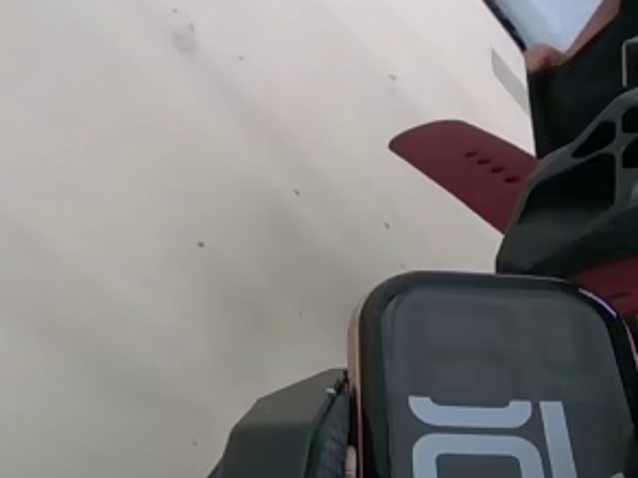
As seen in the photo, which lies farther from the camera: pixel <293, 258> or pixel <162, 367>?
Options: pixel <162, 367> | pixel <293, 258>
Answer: pixel <293, 258>
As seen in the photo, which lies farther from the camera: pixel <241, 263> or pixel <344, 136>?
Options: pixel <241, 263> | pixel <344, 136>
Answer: pixel <344, 136>
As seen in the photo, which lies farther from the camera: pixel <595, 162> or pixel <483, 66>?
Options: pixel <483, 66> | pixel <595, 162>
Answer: pixel <483, 66>
